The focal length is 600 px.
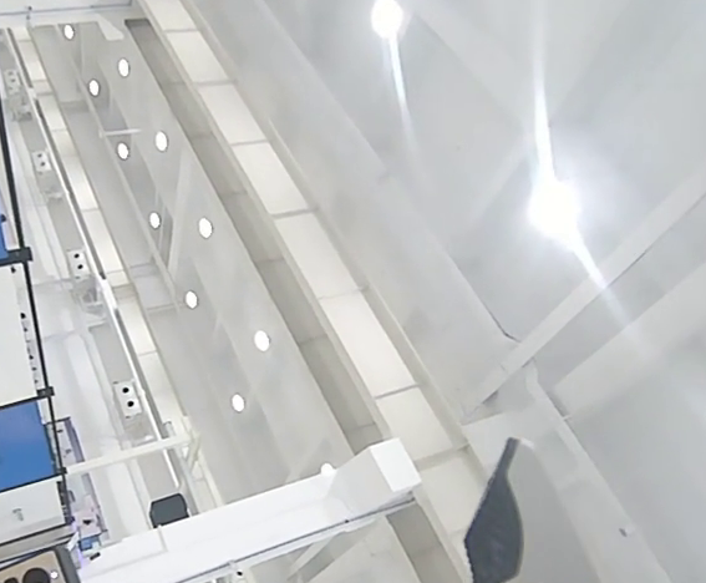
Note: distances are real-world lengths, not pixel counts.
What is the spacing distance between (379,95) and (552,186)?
2.19m

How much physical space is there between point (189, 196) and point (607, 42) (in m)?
5.38

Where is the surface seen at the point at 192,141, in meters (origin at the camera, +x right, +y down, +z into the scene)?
(-2.181, -2.091, 8.447)

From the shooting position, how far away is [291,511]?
20.505 ft

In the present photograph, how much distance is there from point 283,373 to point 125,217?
3849 millimetres

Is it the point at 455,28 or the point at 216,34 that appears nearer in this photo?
the point at 455,28

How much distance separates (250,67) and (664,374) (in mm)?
5853

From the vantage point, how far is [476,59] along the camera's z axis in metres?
6.10

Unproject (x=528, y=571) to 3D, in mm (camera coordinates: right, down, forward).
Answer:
(27, 42, 93)

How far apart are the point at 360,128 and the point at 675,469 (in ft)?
14.74

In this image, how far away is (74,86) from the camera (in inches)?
375.71

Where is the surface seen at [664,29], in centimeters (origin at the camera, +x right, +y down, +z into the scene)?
(213.3, -180.7, 504.3)

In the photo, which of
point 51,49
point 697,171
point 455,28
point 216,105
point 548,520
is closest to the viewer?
point 548,520

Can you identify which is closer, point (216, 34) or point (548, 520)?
point (548, 520)

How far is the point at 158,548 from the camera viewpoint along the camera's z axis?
224.03 inches

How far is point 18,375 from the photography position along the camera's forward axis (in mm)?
3468

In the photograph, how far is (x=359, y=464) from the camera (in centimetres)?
619.2

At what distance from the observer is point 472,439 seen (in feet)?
20.78

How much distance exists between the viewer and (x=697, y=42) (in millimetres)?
4913

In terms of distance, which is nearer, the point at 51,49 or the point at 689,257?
the point at 689,257

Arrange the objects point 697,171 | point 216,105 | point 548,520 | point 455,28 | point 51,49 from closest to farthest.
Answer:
1. point 548,520
2. point 697,171
3. point 455,28
4. point 216,105
5. point 51,49

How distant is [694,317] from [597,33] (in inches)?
89.32

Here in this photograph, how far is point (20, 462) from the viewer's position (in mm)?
4090
